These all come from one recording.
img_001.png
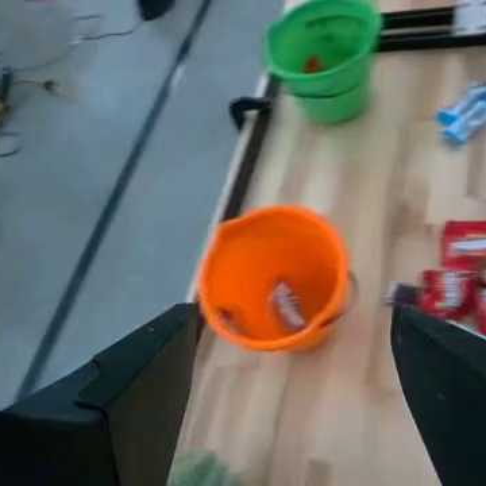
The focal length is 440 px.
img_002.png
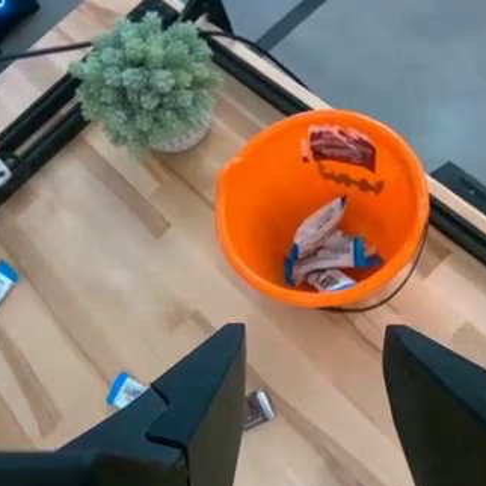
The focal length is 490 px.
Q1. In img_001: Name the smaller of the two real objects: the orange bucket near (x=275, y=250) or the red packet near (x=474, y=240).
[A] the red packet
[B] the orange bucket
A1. [A] the red packet

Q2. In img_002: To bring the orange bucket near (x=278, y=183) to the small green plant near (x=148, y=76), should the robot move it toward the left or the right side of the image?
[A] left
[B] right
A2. [A] left

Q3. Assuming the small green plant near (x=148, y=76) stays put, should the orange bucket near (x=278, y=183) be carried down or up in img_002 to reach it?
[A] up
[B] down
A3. [A] up

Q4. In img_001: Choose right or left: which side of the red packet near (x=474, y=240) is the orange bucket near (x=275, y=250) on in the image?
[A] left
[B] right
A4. [A] left

